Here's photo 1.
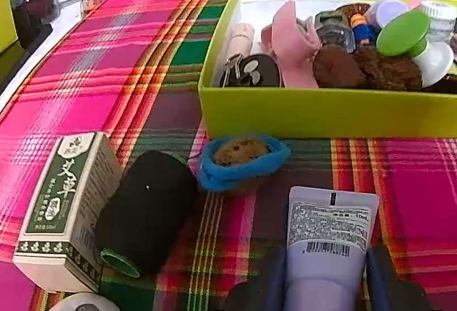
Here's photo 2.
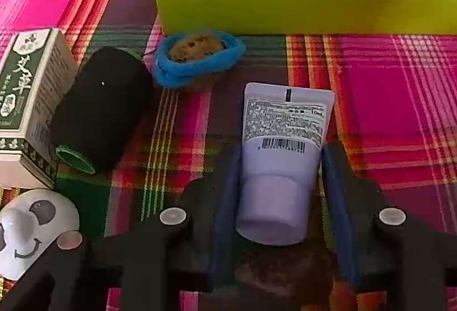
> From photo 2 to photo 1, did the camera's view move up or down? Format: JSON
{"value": "up"}
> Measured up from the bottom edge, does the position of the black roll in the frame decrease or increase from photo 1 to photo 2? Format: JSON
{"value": "increase"}
